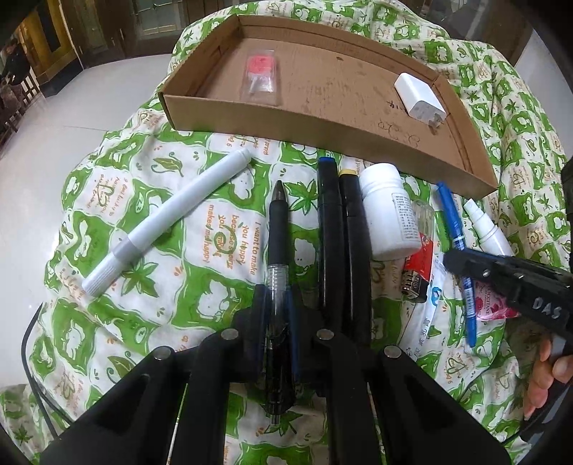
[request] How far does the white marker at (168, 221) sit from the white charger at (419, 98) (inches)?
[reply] 9.6 inches
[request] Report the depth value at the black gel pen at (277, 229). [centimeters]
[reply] 11.6 centimeters
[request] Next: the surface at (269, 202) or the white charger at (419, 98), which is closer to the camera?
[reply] the surface at (269, 202)
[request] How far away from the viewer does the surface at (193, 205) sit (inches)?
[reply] 4.6 inches
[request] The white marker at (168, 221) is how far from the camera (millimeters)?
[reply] 110 millimeters
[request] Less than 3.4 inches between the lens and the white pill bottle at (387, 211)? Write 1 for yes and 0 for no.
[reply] 0
